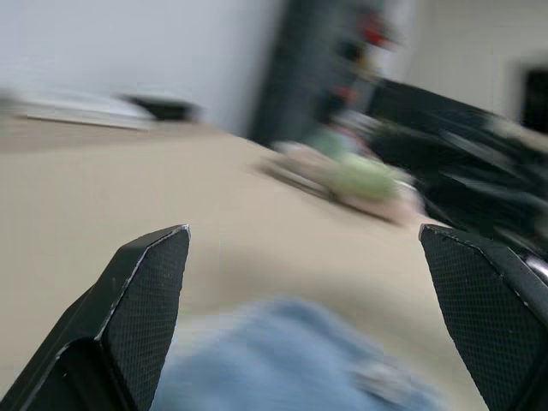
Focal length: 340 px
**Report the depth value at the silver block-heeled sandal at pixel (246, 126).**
Can't see any silver block-heeled sandal.

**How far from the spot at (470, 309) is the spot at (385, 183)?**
486mm.

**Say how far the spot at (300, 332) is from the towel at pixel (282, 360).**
32mm.

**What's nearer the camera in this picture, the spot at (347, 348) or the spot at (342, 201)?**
The spot at (347, 348).

